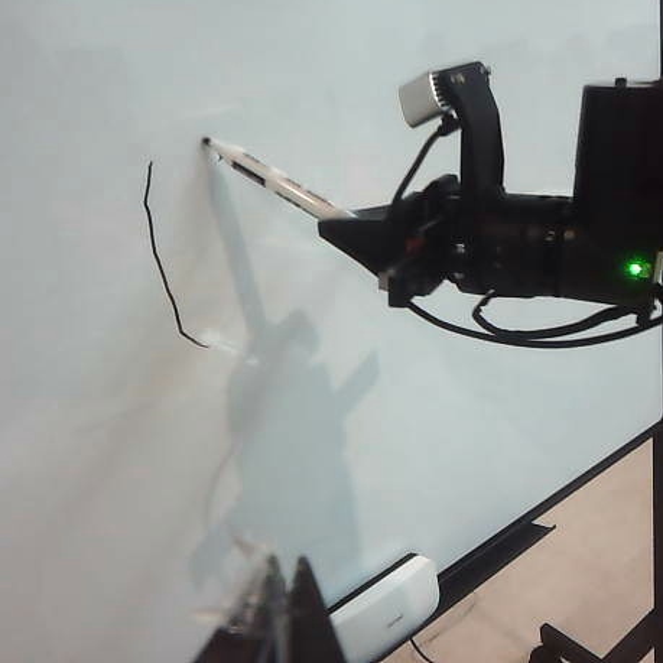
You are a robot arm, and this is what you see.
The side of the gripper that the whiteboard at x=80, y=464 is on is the left.
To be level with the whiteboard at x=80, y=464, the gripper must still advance 11 inches.
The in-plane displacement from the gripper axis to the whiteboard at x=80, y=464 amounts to 7 inches left and 9 inches down.
